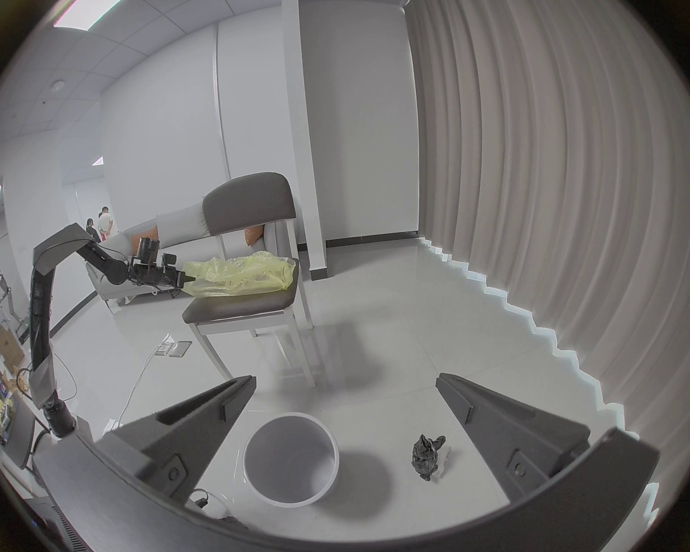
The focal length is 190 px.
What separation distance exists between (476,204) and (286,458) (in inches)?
71.10

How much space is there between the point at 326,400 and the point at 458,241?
151.1 centimetres

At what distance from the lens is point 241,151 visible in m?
1.68

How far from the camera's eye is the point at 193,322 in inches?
19.69

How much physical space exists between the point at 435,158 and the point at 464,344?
1.64 m

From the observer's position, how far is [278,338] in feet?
3.30

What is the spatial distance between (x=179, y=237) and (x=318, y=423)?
219.5 cm

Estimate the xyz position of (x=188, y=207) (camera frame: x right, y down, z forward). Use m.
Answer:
(-1.642, -0.734, 1.654)

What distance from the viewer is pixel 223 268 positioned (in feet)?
1.76

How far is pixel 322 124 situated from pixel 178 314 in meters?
2.17

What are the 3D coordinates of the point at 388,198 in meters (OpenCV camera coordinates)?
(0.471, -0.853, 2.035)

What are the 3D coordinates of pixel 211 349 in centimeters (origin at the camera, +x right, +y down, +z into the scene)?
(-47.6, 25.8, 58.3)

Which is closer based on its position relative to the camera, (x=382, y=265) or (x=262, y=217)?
(x=262, y=217)

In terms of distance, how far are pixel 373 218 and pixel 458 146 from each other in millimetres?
1119

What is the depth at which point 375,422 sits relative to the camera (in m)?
0.58

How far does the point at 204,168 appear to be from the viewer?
1681 mm

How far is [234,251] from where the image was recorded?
1.33m

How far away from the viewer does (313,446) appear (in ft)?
1.61

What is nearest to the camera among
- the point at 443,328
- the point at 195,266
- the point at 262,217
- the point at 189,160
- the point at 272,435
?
the point at 272,435

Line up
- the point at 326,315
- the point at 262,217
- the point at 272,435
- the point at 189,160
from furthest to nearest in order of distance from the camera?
the point at 189,160 > the point at 326,315 > the point at 262,217 > the point at 272,435

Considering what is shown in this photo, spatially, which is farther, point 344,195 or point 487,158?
point 344,195

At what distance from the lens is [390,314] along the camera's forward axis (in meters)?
1.11

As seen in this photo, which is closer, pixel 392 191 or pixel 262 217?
pixel 262 217
